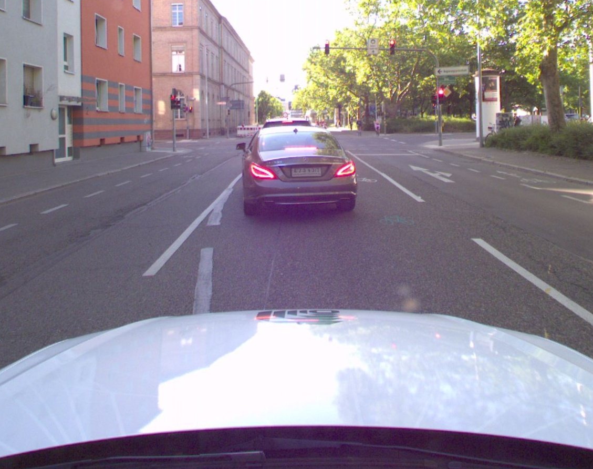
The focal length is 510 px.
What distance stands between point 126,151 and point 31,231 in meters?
18.4

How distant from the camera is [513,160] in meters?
17.6

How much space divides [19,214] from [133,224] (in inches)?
116

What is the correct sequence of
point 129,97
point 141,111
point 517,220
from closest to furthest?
point 517,220 → point 129,97 → point 141,111

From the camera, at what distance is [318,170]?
7746 millimetres

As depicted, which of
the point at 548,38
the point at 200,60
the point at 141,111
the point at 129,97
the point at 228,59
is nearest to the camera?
the point at 548,38

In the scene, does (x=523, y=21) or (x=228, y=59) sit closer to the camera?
(x=523, y=21)

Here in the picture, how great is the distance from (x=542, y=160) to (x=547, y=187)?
6133 mm

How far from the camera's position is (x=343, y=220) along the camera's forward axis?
7855 mm

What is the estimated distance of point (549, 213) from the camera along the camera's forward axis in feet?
27.4

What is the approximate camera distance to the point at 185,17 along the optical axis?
1702 inches

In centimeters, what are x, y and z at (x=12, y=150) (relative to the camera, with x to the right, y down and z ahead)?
(-847, -246, 1493)

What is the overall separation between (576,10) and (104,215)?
703 inches

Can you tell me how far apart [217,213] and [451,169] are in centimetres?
912

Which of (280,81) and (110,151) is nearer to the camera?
(110,151)

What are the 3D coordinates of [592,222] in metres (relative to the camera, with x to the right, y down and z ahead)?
(4.33, -0.21, 7.66)

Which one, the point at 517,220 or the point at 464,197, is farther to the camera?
the point at 464,197

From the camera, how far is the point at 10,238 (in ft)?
24.1

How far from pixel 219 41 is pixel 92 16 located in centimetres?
3727

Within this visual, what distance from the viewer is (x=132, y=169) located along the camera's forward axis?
59.9 feet

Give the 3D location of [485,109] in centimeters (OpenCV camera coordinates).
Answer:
(1105, -717, 2909)

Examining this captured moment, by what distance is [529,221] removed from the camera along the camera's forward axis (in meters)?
7.73

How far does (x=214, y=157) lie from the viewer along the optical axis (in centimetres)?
2290
